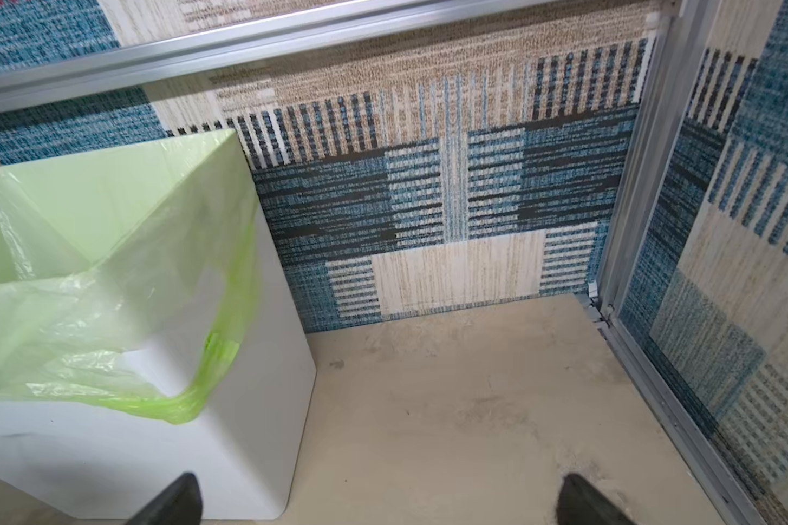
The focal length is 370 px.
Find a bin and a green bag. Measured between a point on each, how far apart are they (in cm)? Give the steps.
Bin: at (89, 345), depth ≈ 20.7 cm
Green bag: at (38, 332), depth ≈ 20.2 cm
Gap in the image plane ≈ 2.6 cm
Depth gap = 20.7 - 20.2 = 0.5 cm
Distance = sqrt(gap in the image plane^2 + depth gap^2) = sqrt(2.6^2 + 0.5^2) = 2.6 cm
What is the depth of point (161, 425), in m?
0.27
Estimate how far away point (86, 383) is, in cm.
23.2
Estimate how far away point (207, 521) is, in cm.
40.1
